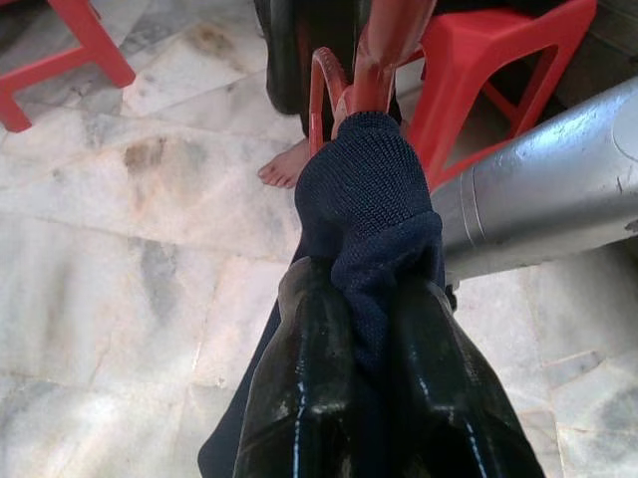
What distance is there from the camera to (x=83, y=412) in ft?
2.34

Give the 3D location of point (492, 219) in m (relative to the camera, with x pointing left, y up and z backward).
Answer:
(-0.116, 0.014, -0.272)

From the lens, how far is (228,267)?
0.83 meters

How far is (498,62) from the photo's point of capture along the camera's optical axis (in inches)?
21.78

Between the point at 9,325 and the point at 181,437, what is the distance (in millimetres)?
401

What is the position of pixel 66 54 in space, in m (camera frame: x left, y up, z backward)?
(0.560, 0.411, -0.878)

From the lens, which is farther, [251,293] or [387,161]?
[251,293]

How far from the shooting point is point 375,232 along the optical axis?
0.07 m

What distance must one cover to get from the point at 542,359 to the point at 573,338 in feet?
0.26

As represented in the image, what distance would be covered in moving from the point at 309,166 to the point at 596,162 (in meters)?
0.21

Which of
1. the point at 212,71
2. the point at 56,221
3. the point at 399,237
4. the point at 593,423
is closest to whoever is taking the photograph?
the point at 399,237

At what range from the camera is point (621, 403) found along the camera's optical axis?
2.323 feet

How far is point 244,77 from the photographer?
103.6cm

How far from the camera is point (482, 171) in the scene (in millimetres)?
278

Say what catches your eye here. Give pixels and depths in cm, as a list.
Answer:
- navy garment (369, 190): 7.2 cm

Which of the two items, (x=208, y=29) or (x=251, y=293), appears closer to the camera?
(x=251, y=293)

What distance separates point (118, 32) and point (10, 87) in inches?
13.15

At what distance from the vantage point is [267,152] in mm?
946
